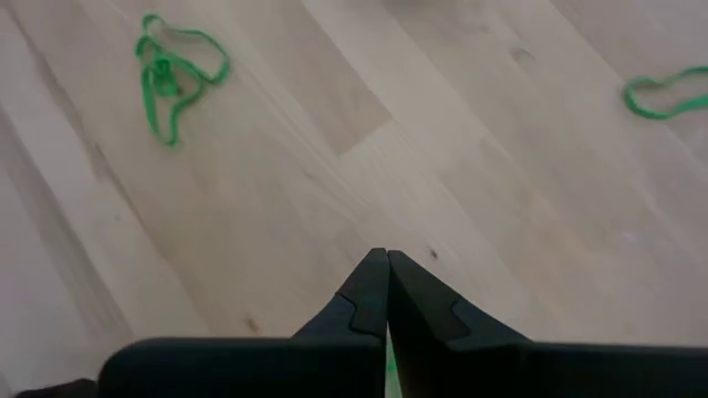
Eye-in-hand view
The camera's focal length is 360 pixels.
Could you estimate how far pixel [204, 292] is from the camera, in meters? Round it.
0.25

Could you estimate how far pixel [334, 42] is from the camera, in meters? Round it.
0.26

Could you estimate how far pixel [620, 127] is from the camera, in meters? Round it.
0.24

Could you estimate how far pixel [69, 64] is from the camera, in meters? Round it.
0.28

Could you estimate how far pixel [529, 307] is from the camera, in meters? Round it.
0.23

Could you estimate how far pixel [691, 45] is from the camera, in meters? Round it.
0.24

